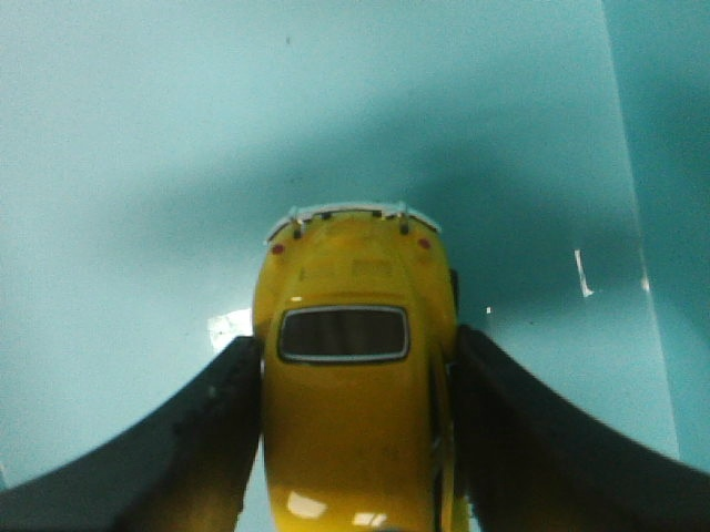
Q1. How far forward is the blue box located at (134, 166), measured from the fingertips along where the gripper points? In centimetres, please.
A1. 6.5 cm or so.

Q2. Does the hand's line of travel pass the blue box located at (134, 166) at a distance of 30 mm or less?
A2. No.

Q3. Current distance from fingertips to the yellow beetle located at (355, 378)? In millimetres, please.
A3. My estimate: 14 mm.

